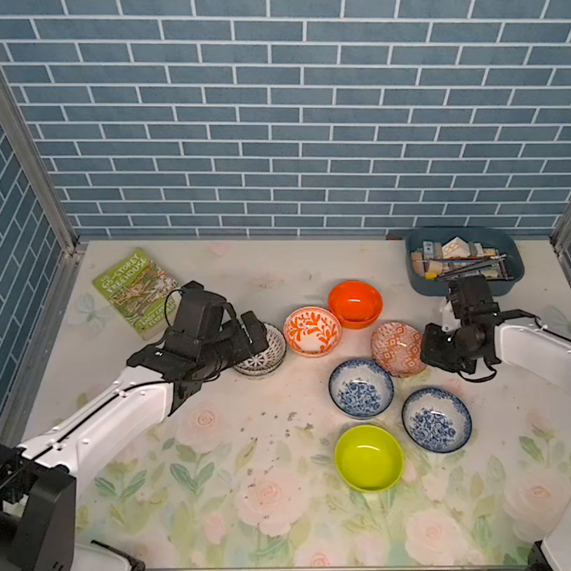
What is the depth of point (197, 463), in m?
0.89
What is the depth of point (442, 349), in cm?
87.7
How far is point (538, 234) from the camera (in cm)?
127.5
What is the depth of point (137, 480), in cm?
87.2
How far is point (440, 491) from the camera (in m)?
0.86
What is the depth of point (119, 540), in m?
0.81
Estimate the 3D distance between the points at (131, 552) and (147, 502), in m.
0.07
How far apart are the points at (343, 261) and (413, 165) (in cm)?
26.2
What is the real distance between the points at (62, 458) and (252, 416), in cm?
51.3
